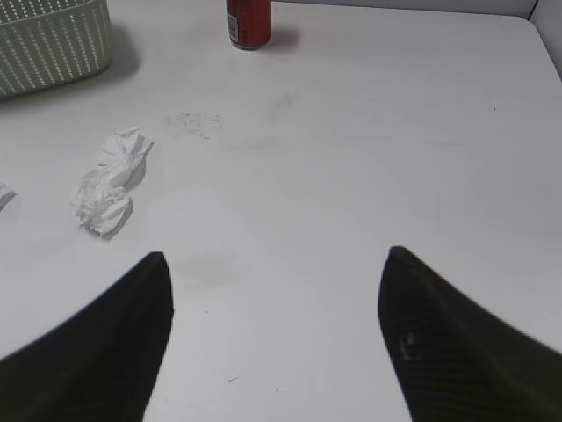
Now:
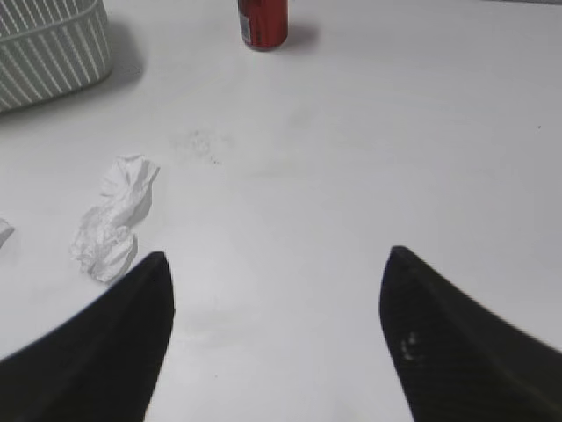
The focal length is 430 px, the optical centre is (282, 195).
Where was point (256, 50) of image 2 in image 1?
[243, 49]
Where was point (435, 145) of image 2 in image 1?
[404, 123]
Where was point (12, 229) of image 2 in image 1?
[13, 194]
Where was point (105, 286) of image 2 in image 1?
[102, 241]
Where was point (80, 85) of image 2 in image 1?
[80, 74]
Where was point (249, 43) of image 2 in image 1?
[236, 42]
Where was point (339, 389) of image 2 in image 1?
[320, 318]
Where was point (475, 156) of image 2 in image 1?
[440, 131]
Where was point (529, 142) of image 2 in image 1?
[487, 120]
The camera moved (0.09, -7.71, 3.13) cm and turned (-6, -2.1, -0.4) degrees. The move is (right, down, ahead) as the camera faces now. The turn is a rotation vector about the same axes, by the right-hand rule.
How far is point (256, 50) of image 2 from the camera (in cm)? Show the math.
Match in image 1: (243, 49)
Lens distortion: small
Corrected for the turn = (243, 49) rotated by (6, 2.1, 0.4) degrees = (259, -3)
Shift in y = -3 - 50 = -53 px
Pixels from centre = -3 - 195 = -198 px
Depth = (focal length * move down - pixels from centre * move ahead) / shift = (430 * (-7.71) - (-198) * 3.13) / (-53) = (-3315.3 - (-619.74)) / (-53) = -2695.56 / (-53) = 50.9 cm
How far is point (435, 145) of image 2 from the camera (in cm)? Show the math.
Match in image 1: (404, 123)
Lens distortion: small
Corrected for the turn = (404, 123) rotated by (6, 2.1, 0.4) degrees = (425, 76)
Shift in y = 76 - 145 = -69 px
Pixels from centre = 76 - 195 = -119 px
Depth = (focal length * move down - pixels from centre * move ahead) / shift = (430 * (-7.71) - (-119) * 3.13) / (-69) = (-3315.3 - (-372.47)) / (-69) = -2942.83 / (-69) = 42.6 cm
